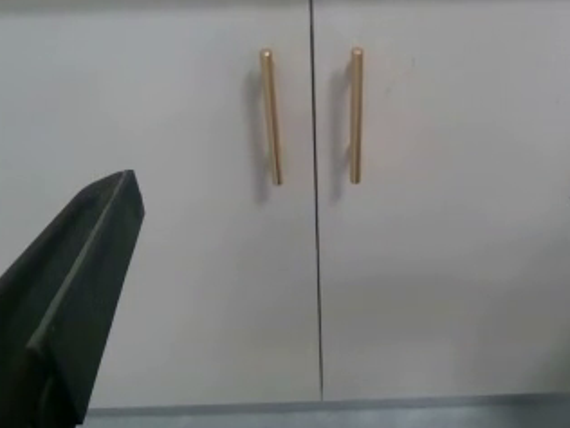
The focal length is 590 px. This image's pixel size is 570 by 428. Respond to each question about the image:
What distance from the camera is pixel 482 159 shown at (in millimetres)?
575

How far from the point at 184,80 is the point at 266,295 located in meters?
0.30

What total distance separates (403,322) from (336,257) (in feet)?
0.49

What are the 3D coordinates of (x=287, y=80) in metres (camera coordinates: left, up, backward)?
(-0.002, 0.119, -0.522)

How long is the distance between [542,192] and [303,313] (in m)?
0.32

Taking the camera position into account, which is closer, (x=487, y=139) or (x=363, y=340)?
(x=487, y=139)

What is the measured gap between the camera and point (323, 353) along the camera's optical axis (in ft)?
2.61

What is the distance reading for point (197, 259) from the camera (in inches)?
26.59

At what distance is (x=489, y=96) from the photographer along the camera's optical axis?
52.7 cm

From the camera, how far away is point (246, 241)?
2.150 ft

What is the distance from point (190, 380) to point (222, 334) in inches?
4.56

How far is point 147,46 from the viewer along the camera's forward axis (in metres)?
0.50

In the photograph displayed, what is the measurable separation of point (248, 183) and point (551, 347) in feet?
1.61

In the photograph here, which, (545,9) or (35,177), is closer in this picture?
(545,9)

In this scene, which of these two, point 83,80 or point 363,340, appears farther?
point 363,340

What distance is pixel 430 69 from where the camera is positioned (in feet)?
1.68

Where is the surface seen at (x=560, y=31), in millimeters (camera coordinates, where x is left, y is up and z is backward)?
(-234, 155, -483)

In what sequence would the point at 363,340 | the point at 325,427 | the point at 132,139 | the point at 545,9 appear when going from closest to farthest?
the point at 545,9, the point at 132,139, the point at 363,340, the point at 325,427

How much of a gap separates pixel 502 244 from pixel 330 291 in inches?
8.20

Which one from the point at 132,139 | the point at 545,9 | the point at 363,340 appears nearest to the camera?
the point at 545,9

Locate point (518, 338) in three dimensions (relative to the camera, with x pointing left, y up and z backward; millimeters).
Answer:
(-313, -168, -767)

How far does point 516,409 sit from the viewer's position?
94.6cm

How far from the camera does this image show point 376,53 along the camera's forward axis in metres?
0.50
